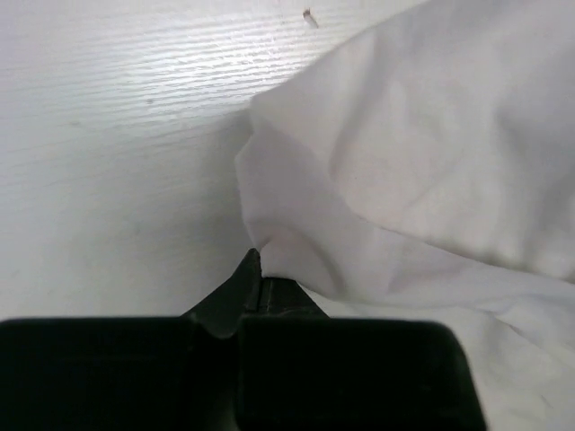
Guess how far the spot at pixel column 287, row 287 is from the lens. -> 10.0 cm.
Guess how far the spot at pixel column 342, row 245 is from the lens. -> 20.0 cm.
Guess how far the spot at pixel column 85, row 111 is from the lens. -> 16.6 cm.
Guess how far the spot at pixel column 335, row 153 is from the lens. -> 18.8 cm.
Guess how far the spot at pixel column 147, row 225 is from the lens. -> 18.6 cm.
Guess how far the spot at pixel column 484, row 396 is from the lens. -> 25.6 cm.
